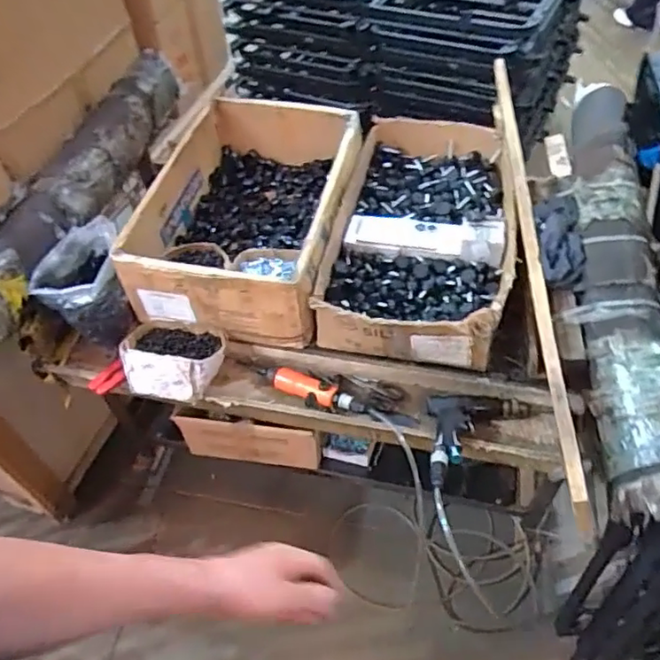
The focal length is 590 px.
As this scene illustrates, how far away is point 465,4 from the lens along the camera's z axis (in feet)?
6.87

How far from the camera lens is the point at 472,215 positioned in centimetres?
113.5

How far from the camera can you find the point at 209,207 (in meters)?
1.31

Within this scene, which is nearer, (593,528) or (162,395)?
(162,395)

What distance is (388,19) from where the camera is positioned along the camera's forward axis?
1.79 m

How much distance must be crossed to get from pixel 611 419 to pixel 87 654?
1312 mm

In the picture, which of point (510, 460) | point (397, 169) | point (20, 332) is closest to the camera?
point (510, 460)

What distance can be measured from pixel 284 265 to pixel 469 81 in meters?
1.02

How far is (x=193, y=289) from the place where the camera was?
102.9 cm

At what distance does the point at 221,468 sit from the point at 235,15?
1.50 meters

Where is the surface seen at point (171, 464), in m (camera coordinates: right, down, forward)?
(-0.456, 0.387, 1.702)

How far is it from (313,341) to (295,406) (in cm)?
12.5

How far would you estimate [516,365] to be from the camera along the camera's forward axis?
3.442 feet

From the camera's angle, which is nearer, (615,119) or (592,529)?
(615,119)

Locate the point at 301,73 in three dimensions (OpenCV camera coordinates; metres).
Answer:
(-0.098, -0.886, 2.034)

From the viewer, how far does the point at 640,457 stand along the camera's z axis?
0.74 m

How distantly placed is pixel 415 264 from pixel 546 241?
0.827 ft

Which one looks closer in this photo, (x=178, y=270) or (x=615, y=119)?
(x=178, y=270)

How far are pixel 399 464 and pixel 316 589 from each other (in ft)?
2.92

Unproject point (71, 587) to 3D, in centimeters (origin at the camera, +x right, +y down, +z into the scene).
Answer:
(-21.8, 21.8, 50.1)

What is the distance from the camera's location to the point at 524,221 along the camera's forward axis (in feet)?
3.38

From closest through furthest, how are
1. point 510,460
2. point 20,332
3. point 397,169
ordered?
point 510,460
point 20,332
point 397,169

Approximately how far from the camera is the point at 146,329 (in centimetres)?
112.3
